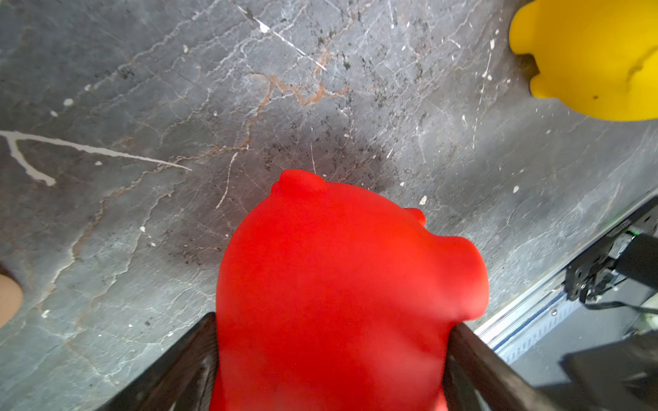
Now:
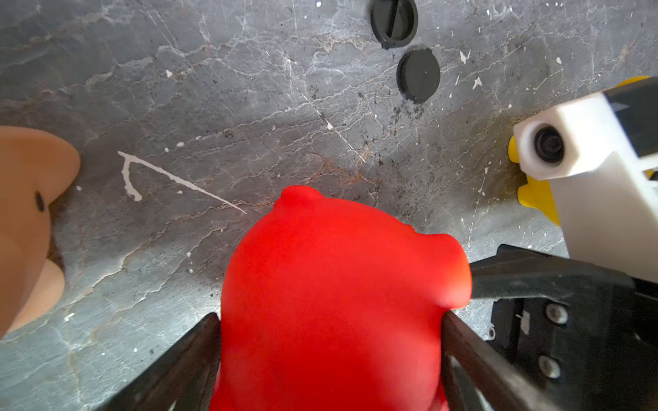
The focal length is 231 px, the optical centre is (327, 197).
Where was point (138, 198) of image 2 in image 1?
[51, 182]
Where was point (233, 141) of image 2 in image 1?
[138, 82]
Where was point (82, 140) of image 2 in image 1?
out of view
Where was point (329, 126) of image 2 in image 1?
[263, 28]
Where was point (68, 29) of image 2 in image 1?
out of view
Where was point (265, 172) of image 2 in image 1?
[196, 114]
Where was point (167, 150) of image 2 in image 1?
[54, 114]
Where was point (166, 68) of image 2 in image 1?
out of view
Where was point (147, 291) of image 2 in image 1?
[115, 274]
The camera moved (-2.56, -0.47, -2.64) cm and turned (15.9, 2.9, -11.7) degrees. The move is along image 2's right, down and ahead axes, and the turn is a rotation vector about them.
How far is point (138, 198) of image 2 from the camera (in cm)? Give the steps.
Same point in image 1: (51, 182)
Lens distortion: small
Corrected for the turn = (51, 182) rotated by (-15.9, -2.9, 11.7) degrees = (28, 187)
Disparity in x = 28 - 138 = -110 px
Pixels from centre = 28 - 327 = -299 px
Depth = (focal length * move right - pixels from centre * move ahead) / disparity = (231 * (-2.56) - (-299) * (-2.64)) / (-110) = (-591.36 - 789.36) / (-110) = -1380.72 / (-110) = 12.6 cm
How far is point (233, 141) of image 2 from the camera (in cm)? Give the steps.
Same point in image 1: (138, 82)
Lens distortion: small, but non-square pixels can throw off triangulation
Estimated depth ≈ 13.6 cm
